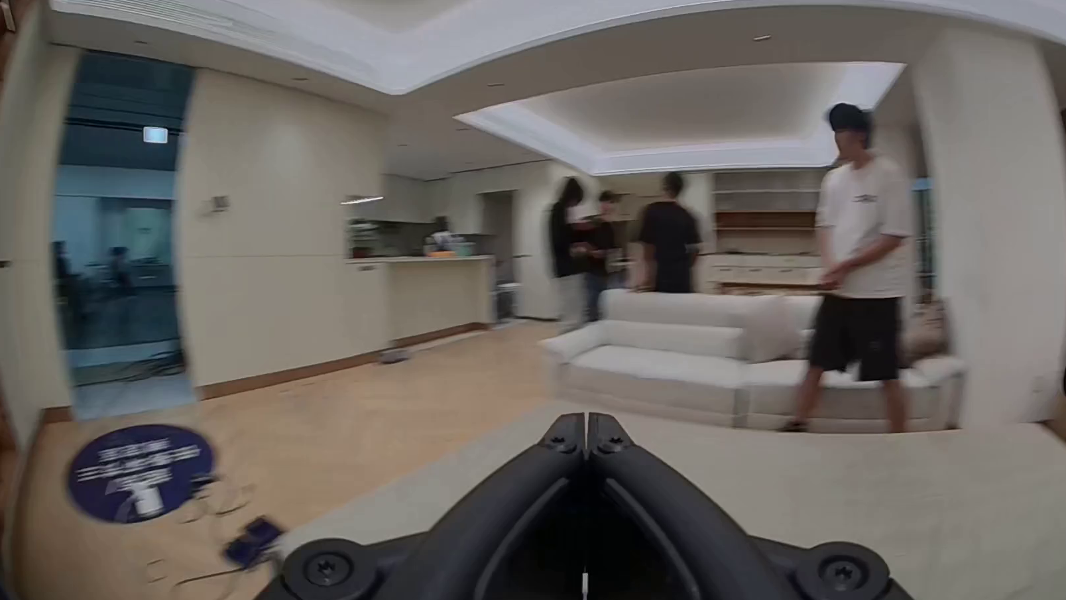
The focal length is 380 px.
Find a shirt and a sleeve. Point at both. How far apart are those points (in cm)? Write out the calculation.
Shirt: at (669, 226), depth ~ 291.5 cm
Sleeve: at (899, 215), depth ~ 119.7 cm
Gap in the image plane ~ 63.9 cm
Depth gap = 291.5 - 119.7 = 171.8 cm
Straight-line distance = sqrt(gap in the image plane**2 + depth gap**2) = sqrt(63.9**2 + 171.8**2) = 183.3 cm
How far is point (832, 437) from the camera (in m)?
0.992
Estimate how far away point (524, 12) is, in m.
2.165
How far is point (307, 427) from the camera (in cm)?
173.2
